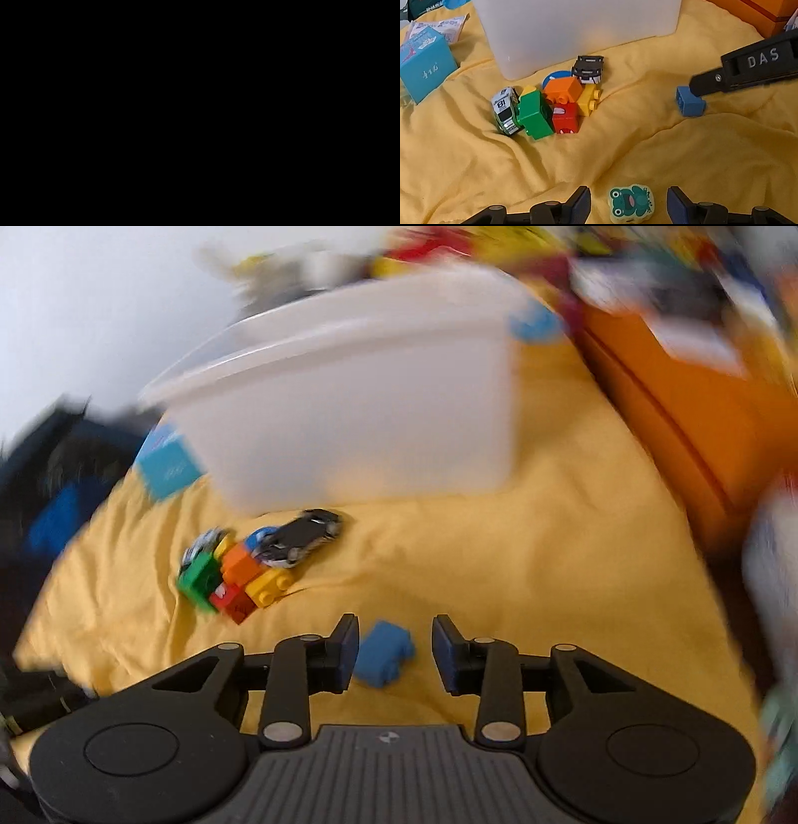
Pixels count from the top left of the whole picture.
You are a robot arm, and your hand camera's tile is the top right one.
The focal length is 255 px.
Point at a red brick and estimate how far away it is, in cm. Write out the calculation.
Pixel: (566, 122)
Endpoints: (565, 103), (566, 132)
Size in pixels = sqrt((566 - 565)^2 + (132 - 103)^2) = 29 px
True size ≈ 2.6 cm
Distance from the camera = focal length * true size / size in pixels = 255 * 2.6 / 29 = 22.9 cm
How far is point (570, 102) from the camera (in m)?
0.22
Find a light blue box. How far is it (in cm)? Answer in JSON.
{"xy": [423, 63], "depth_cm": 23.2}
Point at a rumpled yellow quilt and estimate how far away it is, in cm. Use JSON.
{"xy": [697, 165], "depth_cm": 19.8}
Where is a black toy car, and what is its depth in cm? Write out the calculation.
Pixel: (588, 69)
Endpoints: (571, 69), (602, 70)
Size in pixels = sqrt((602 - 571)^2 + (70 - 69)^2) = 31 px
True size ≈ 3.1 cm
Distance from the camera = focal length * true size / size in pixels = 255 * 3.1 / 31 = 25.5 cm
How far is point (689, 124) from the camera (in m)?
0.22
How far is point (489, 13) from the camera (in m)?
0.19
